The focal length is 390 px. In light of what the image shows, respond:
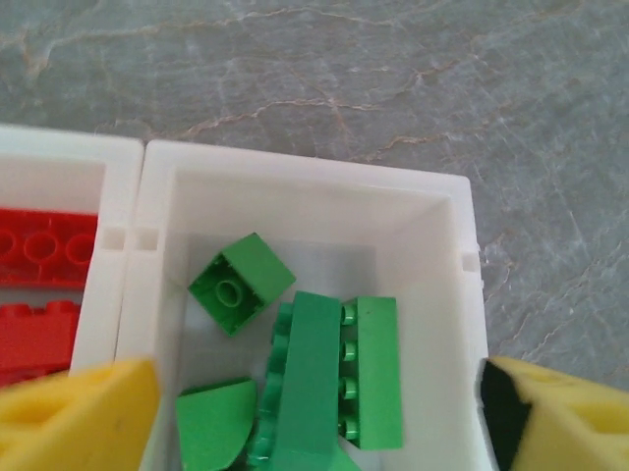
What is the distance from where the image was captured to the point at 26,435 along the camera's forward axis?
61mm

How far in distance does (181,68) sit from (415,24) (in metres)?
0.168

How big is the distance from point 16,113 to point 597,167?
0.366 m

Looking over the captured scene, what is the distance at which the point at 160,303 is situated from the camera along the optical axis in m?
0.115

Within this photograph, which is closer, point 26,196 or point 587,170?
point 26,196

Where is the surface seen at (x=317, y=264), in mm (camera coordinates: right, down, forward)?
(4, 15, 201)

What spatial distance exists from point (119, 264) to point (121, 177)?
2.8cm

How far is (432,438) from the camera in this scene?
147mm

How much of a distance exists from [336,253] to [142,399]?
13.0 centimetres

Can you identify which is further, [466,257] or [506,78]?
[506,78]

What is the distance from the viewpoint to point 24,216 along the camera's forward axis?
161 mm

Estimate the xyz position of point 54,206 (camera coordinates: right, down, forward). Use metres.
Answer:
(-0.104, -0.012, 0.156)

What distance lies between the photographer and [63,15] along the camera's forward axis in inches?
8.67

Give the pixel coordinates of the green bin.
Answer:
[305, 169]

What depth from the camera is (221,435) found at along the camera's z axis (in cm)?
14.6

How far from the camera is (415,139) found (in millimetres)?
247

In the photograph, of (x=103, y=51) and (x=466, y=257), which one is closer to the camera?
(x=466, y=257)

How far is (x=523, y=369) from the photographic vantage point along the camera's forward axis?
83 mm
